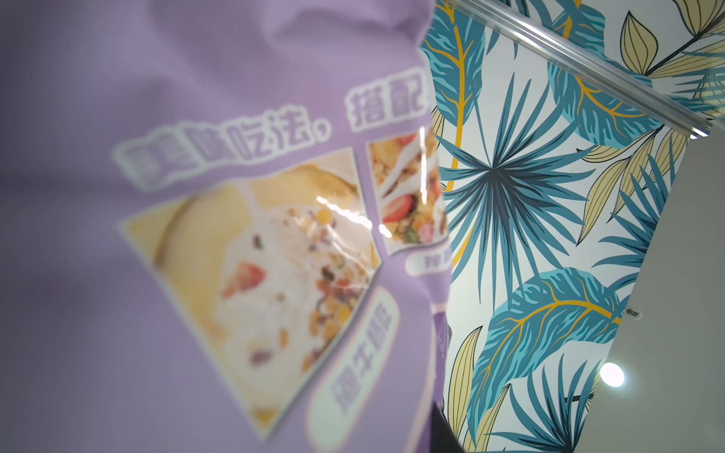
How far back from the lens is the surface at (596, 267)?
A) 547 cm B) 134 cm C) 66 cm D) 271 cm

C) 66 cm

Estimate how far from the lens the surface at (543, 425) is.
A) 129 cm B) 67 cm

B) 67 cm

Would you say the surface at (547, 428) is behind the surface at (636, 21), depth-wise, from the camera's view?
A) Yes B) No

A) Yes

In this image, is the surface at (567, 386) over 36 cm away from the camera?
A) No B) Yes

B) Yes

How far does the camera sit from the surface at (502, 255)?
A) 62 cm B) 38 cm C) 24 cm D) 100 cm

A) 62 cm

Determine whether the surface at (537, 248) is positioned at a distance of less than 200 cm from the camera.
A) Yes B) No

A) Yes

